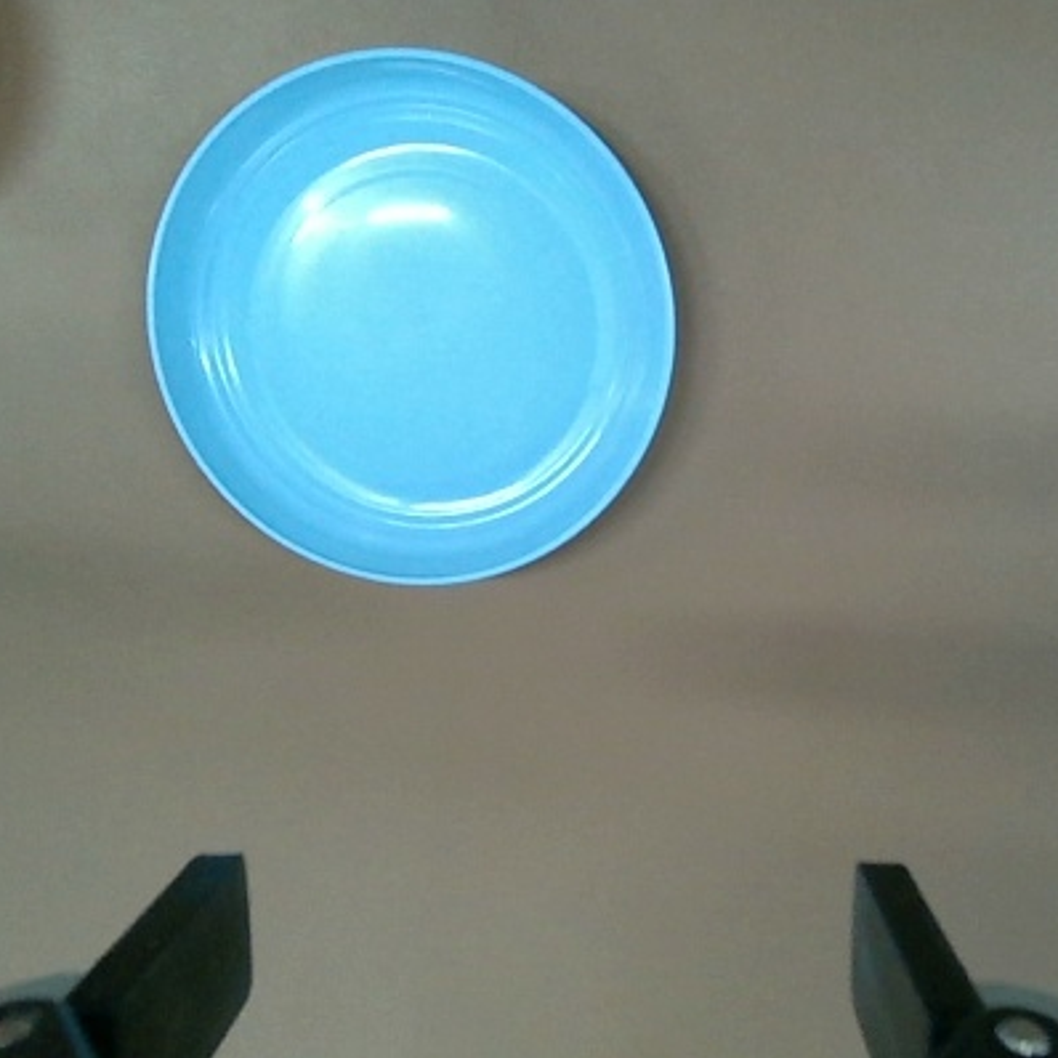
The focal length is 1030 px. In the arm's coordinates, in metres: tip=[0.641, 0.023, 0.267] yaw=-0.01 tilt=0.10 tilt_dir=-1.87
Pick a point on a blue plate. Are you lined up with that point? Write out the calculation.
Blue plate: pixel (413, 307)
Going straight down, the gripper lands at: (615, 518)
Error right in the picture ≈ -0.077 m
Error up in the picture ≈ 0.086 m
Picture right, in the arm's axes = (cos(yaw), sin(yaw)) = (cos(-0.01), sin(-0.01)) = (1.000, -0.010)
Picture up, in the arm's axes = (-sin(yaw), cos(yaw)) = (0.010, 1.000)
Move = error right · picture right + error up · picture up = -0.077 · (1.000, -0.010) + 0.086 · (0.010, 1.000) = (-0.076, 0.087) m
Goal = tip + move = (0.641, 0.023) + (-0.076, 0.087) = (0.565, 0.110) m
Length of the move = √((-0.076)² + 0.087²) = 0.116 m
Lined up (within 0.02 m)? 0.116 ≥ 0.02, so no
